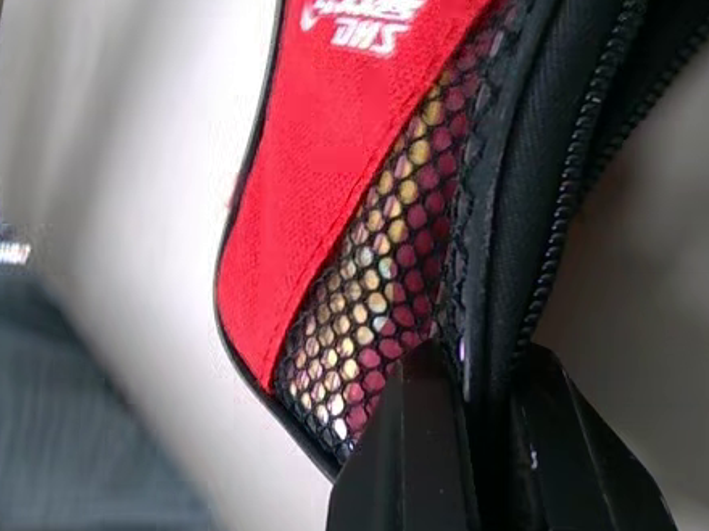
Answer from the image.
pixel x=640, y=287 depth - 0.092 meters.
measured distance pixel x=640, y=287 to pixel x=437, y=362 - 0.036 meters.
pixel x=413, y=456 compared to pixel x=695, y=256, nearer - Pixel x=413, y=456.
